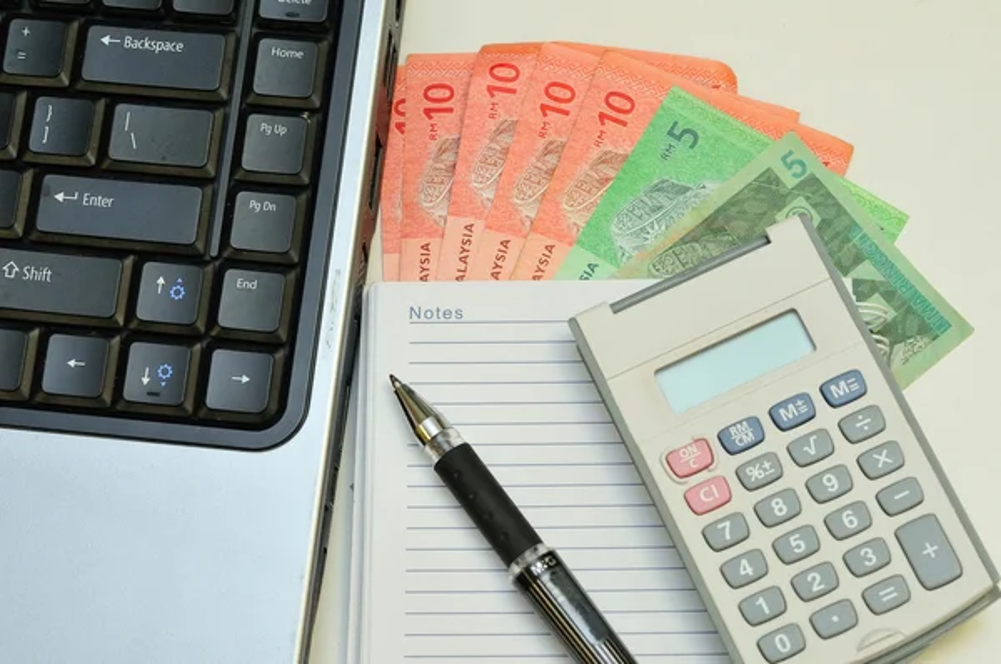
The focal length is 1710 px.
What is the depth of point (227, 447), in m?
0.37
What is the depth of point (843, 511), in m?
0.39
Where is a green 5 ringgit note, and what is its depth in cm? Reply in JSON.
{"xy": [676, 184], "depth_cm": 43.8}
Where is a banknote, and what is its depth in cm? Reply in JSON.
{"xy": [843, 237], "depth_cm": 43.1}
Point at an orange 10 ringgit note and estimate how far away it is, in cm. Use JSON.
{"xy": [484, 149], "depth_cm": 44.1}
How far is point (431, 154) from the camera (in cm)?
43.9
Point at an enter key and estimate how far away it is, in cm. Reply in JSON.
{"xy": [122, 212], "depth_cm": 37.5}
